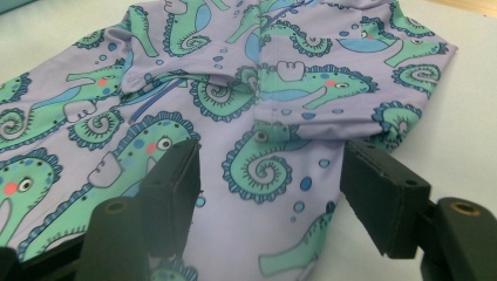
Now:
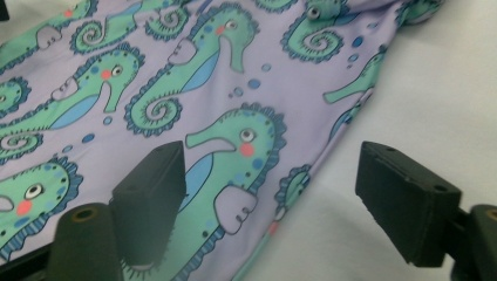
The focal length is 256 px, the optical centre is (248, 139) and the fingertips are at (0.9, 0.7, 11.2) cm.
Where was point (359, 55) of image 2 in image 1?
[305, 205]
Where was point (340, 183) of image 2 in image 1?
out of view
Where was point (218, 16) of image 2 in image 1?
[152, 129]
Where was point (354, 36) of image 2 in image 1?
[303, 173]
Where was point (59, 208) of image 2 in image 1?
out of view
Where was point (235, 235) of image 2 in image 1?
out of view
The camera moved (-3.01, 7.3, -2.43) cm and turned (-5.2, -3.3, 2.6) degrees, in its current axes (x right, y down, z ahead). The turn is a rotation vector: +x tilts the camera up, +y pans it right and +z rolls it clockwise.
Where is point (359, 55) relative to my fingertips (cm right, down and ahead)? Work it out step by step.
In image 1: (305, 205)
Lens distortion: small
Corrected for the turn = (305, 205) rotated by (5.2, 3.3, -2.6) degrees = (322, 179)
Parallax in y = 179 − 55 = 124 px
Pixels from centre = 179 − 139 = 40 px
Depth = (focal length × move down − pixels from centre × move ahead) / parallax = (256 × 7.3 − 40 × (-2.43)) / 124 = (1868.8 − (-97.2)) / 124 = 1966 / 124 = 15.9 cm
Right of the camera = (x − centre x) × depth / focal length = (359 − 248) × 15.9 / 256 = 6.9 cm
Down from the camera = (y − centre y) × depth / focal length = (55 − 139) × 15.9 / 256 = -5.2 cm
Offset = (right, down, depth) − fingertips = (6.9, -5.2, 15.9) − (0.9, 0.7, 11.2) = (6.0, -5.9, 4.7) cm
Between the fingers? no
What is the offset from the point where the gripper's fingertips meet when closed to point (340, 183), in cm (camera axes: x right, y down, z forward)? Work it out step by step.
In image 1: out of view, so can't triangulate
Depth by eye ≈ 12.8 cm
Right of the camera = (x − centre x) × depth / focal length = (340 − 248) × 12.8 / 256 = 4.6 cm
Down from the camera = (y − centre y) × depth / focal length = (183 − 139) × 12.8 / 256 = 2.2 cm
Offset = (right, down, depth) − fingertips = (4.6, 2.2, 12.8) − (0.9, 0.7, 11.2) = (3.7, 1.5, 1.6) cm
Between the fingers? no
